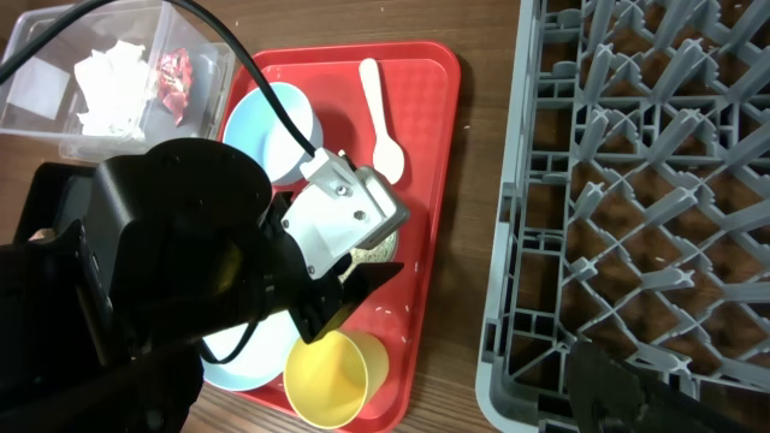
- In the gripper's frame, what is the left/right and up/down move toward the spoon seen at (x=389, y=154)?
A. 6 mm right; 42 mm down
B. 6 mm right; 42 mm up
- A
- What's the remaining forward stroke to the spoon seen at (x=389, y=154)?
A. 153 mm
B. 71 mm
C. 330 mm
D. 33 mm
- C
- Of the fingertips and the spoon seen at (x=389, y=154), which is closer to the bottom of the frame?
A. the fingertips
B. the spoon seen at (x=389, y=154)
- A
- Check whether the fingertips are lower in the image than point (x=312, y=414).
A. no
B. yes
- A
